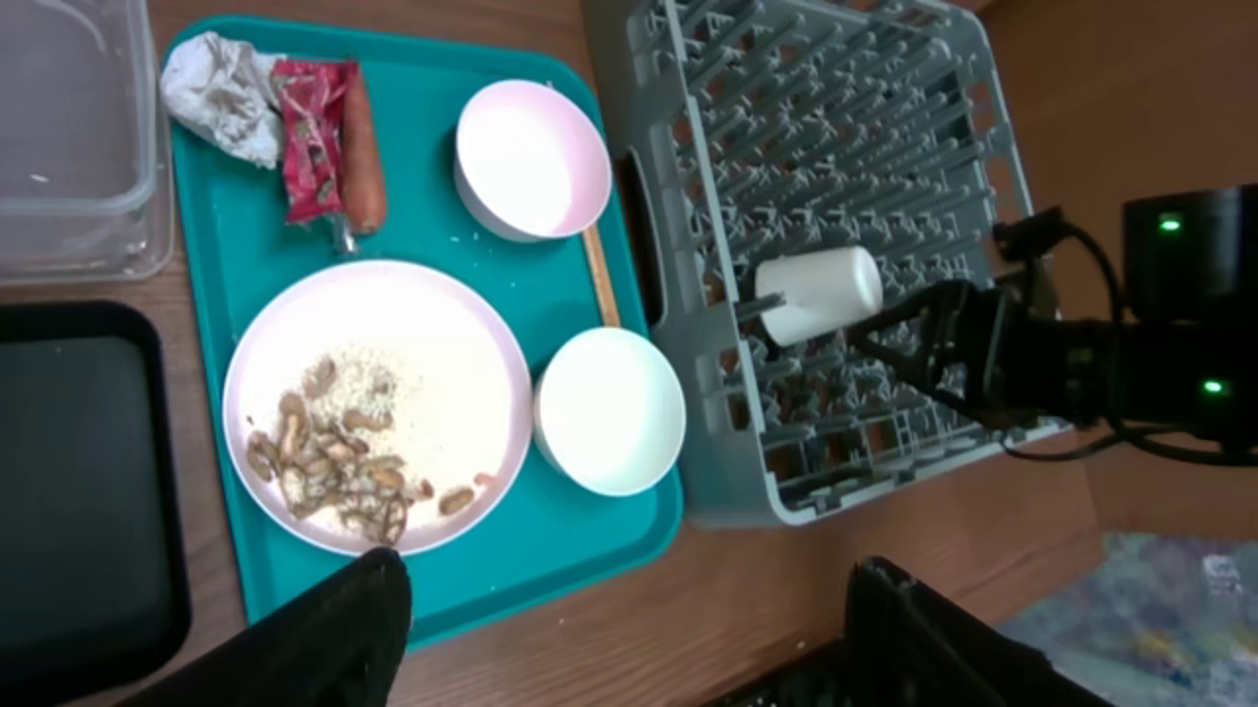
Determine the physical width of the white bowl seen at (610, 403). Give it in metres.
My estimate is 0.118 meters.
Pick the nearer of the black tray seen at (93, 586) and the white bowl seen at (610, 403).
The closer one is the black tray.
